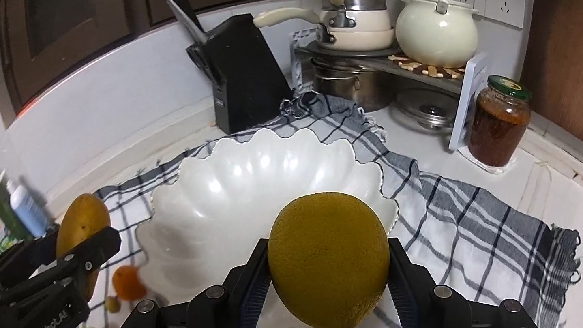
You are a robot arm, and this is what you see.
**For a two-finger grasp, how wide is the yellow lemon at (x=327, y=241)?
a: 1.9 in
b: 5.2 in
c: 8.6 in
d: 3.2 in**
a

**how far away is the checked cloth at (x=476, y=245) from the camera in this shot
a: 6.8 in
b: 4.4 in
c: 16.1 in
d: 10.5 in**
d

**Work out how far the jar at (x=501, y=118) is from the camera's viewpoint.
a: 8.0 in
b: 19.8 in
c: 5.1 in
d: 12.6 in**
d

